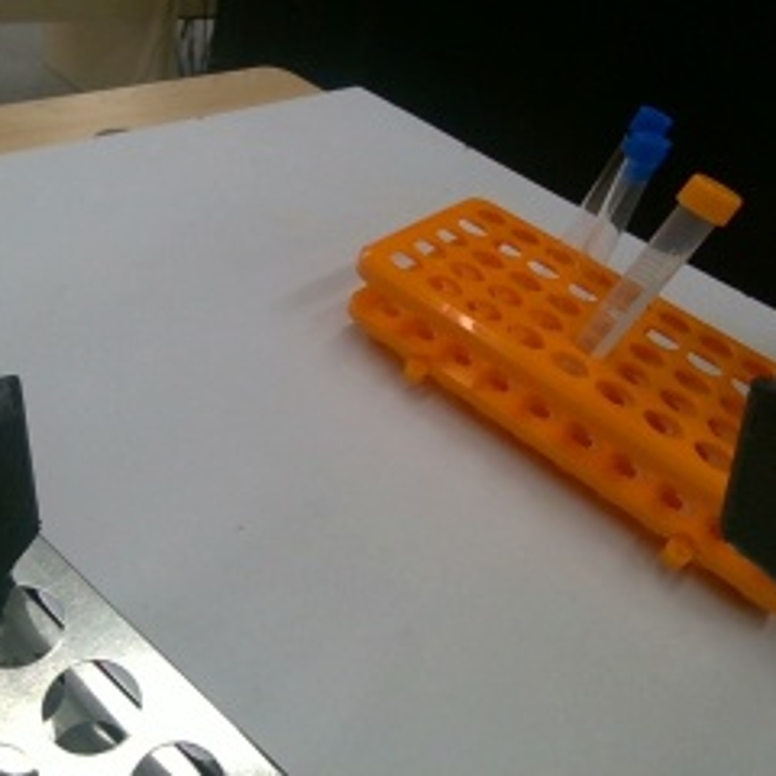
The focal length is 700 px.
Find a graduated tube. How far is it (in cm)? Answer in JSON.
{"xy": [706, 202], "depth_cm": 26.9}
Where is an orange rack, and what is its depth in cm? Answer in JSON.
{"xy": [476, 299], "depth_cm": 33.1}
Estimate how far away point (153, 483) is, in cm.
27.2
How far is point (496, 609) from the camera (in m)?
0.264
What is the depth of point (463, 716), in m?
0.231
